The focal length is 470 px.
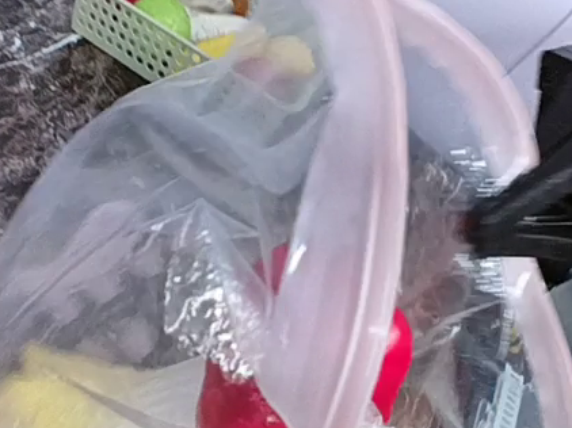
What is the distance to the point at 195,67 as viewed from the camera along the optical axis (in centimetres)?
44.1

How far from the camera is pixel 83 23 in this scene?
0.476m

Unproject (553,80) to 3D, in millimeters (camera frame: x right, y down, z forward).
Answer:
(109, -55, 163)

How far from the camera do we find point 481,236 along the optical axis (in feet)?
0.437

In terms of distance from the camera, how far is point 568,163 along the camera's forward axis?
0.412 feet

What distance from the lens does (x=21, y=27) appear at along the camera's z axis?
1.522 ft

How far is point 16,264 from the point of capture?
1.089ft

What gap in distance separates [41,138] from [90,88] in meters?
0.090

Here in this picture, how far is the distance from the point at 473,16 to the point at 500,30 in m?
0.046

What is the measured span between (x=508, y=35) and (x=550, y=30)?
6.6 cm

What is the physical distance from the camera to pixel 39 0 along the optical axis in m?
0.500

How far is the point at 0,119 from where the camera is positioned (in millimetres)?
396

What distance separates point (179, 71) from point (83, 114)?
0.111m

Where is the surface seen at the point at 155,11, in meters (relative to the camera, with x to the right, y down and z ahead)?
(-0.145, -0.220, 0.463)

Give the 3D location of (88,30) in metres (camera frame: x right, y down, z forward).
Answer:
(-0.230, -0.209, 0.476)

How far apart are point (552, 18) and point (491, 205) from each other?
0.592 m

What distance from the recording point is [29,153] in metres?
0.396
